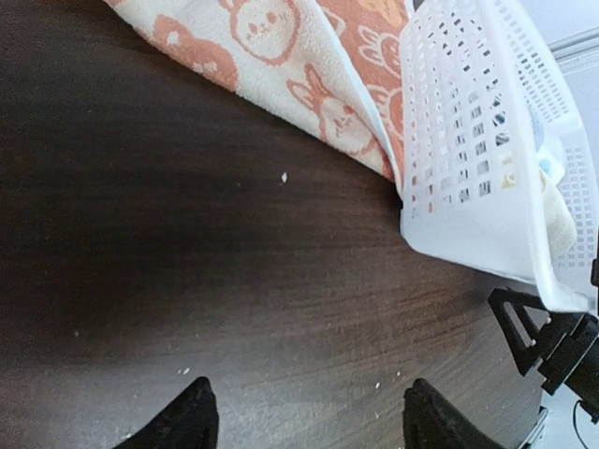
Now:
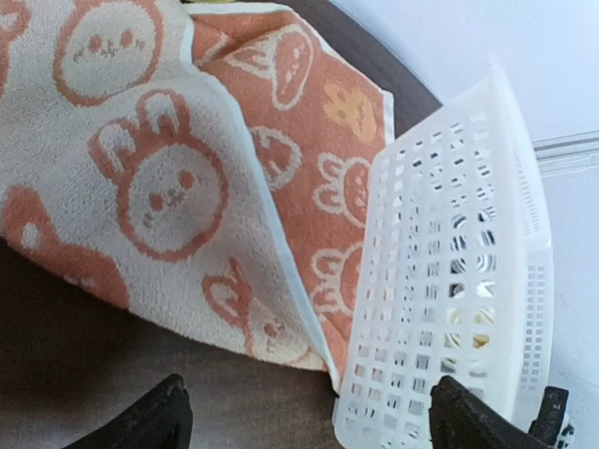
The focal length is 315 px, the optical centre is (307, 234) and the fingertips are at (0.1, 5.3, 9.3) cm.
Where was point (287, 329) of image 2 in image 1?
[351, 125]
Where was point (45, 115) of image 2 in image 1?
out of view
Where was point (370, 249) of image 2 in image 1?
[408, 93]
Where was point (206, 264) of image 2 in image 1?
[288, 73]
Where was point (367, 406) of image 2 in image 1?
[426, 185]
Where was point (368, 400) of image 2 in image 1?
[426, 181]
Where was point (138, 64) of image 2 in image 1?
out of view
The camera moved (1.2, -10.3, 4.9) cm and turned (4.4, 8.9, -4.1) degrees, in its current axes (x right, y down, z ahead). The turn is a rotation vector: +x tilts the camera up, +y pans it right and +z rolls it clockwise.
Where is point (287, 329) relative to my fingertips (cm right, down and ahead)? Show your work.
In image 1: (351, 125)
Lens distortion: small
With the camera's turn undone = (351, 125) rotated by (-4.4, -8.9, 4.1) degrees = (308, 154)
Parallax in y = 154 - 329 = -175 px
Pixels from centre = 154 - 234 = -80 px
Depth = (focal length * move down - pixels from centre * move ahead) / parallax = (315 * (-10.3) - (-80) * 4.9) / (-175) = (-3244.5 - (-392)) / (-175) = -2852.5 / (-175) = 16.3 cm
Right of the camera: about -1.0 cm
Down from the camera: about 5.1 cm
Offset = (right, down, depth) - fingertips = (-1.0, 5.1, 16.3) - (0.1, 5.3, 9.3) = (-1.1, -0.2, 7.0) cm
Between the fingers? no
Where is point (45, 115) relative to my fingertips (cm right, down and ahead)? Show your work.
In image 1: out of view, so can't triangulate
Depth: about 8.2 cm
Right of the camera: about -9.5 cm
Down from the camera: about -4.3 cm
Offset = (right, down, depth) - fingertips = (-9.5, -4.3, 8.2) - (0.1, 5.3, 9.3) = (-9.6, -9.6, -1.1) cm
Between the fingers? no
